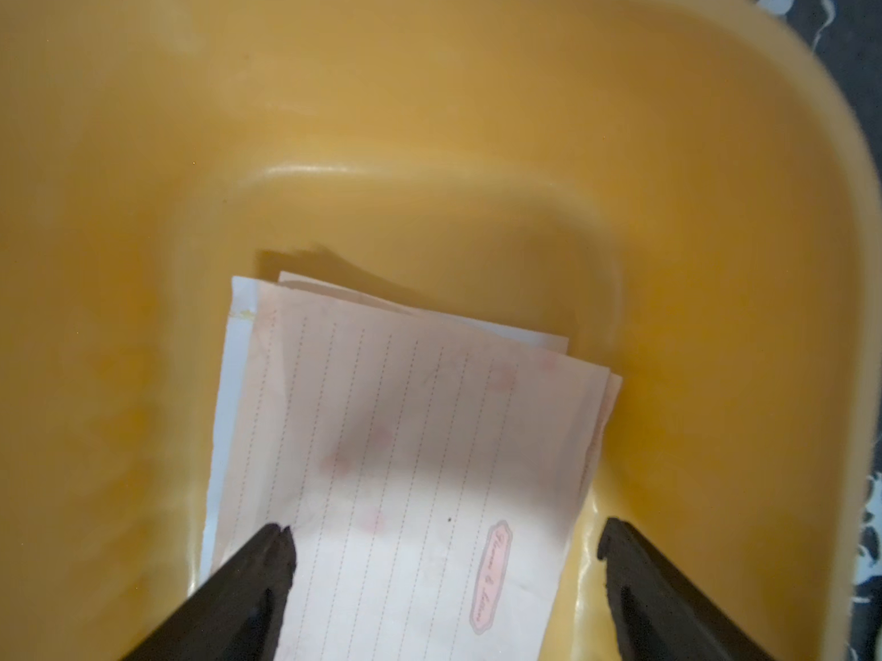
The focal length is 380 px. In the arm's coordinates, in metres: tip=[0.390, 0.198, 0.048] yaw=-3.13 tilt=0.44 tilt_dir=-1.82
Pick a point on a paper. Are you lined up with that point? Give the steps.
Paper: at (417, 432)
Going straight down, the gripper lands at: (443, 501)
Offset right in the image ≈ -0.008 m
Offset up in the image ≈ 0.020 m
Image right, in the arm's axes = (cos(yaw), sin(yaw)) = (cos(-3.13), sin(-3.13)) = (-1.000, -0.012)
Image up, in the arm's axes = (-sin(yaw), cos(yaw)) = (0.012, -1.000)
Move = offset right × image right + offset up × image up = -0.008 × (-1.000, -0.012) + 0.020 × (0.012, -1.000) = (0.008, -0.020) m
New position = tip + move = (0.390, 0.198) + (0.008, -0.020) = (0.398, 0.178) m
Distance to move = √(0.008² + (-0.020)²) = 0.022 m
Lined up (within 0.02 m)? 0.022 ≥ 0.02, so no
